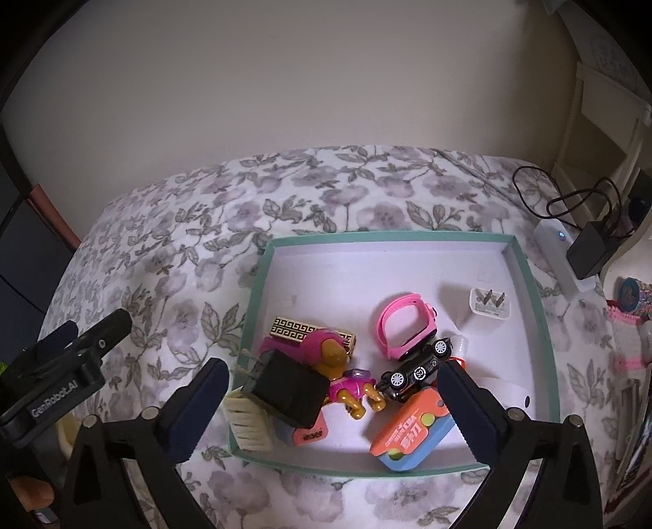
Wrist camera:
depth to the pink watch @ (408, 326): 22.8 cm.
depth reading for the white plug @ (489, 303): 18.3 cm.
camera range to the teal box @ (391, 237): 26.2 cm.
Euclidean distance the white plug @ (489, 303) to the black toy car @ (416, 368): 8.5 cm.
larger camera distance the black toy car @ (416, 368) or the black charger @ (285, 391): The black toy car.
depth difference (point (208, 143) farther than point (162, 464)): 42.7 cm.
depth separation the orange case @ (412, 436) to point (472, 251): 10.8 cm.
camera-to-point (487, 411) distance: 6.4 cm.
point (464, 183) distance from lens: 32.5 cm.
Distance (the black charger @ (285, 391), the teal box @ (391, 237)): 19.0 cm.
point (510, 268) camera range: 23.8 cm.
